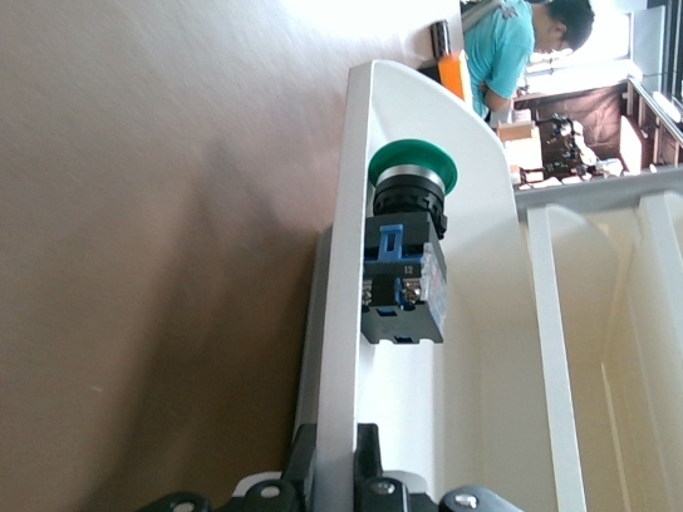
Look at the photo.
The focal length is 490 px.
Along the camera's optical axis, how much farther is the surface at (450, 220) than the surface at (357, 477)? I need it in centimetres. Answer in a sentence.
With the surface at (357, 477) set to zero depth, the surface at (450, 220) sits at 18.9 centimetres.
Could you estimate how far the surface at (521, 16) is from the camera? I need it in centimetres. Answer in a sentence.
Seen from the camera, the surface at (521, 16) lies at a depth of 188.2 centimetres.
Find the distance between the surface at (681, 245) and the camera. I need it in centimetres. Answer in a sentence.
The distance between the camera and the surface at (681, 245) comes out to 28.9 centimetres.
Between the surface at (121, 157) and the surface at (216, 345), how much farther out is the latter? I need it in centimetres. Answer in a sentence.
The distance from the camera to the surface at (216, 345) minus the distance to the surface at (121, 157) comes out to 4.3 centimetres.
Could you estimate how far the surface at (335, 255) is from the camera? I need it in centimetres. Answer in a sentence.
The distance from the camera to the surface at (335, 255) is 17.9 centimetres.
Roughly how far is the surface at (681, 245) from the surface at (216, 345) in the actual scene? I need it in centimetres. Answer in a sentence.
The estimated distance from the surface at (216, 345) to the surface at (681, 245) is 28.0 centimetres.
what is distance between the surface at (121, 157) and the surface at (357, 477)
I need it in centimetres. Answer in a sentence.
Going straight from the surface at (121, 157) to the surface at (357, 477) covers 14.6 centimetres.
How far is it from the surface at (521, 16) over to the surface at (450, 220)? I need it in centimetres. Answer in a sentence.
A straight line from the surface at (521, 16) to the surface at (450, 220) would be 192.2 centimetres long.
